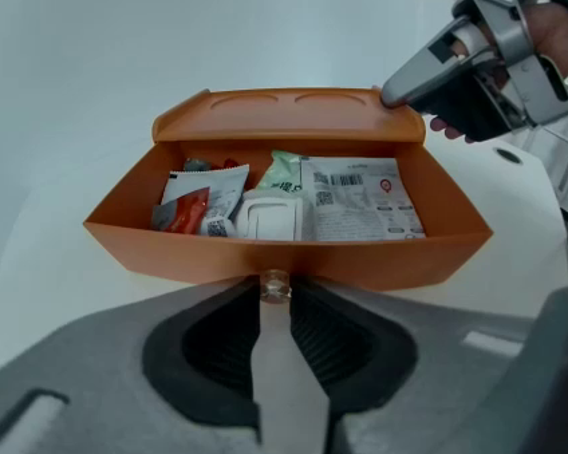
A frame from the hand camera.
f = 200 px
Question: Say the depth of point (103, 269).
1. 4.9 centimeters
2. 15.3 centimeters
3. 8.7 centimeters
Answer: 2

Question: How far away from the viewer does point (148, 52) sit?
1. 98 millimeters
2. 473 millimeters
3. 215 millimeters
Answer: 3

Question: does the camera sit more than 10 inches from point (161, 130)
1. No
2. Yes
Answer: 1

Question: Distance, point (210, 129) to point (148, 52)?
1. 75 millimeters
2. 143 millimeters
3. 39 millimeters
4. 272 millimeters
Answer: 4

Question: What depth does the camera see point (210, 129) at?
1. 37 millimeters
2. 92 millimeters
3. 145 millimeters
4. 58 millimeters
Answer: 3

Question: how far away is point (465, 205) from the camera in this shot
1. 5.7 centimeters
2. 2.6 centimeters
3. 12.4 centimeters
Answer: 3

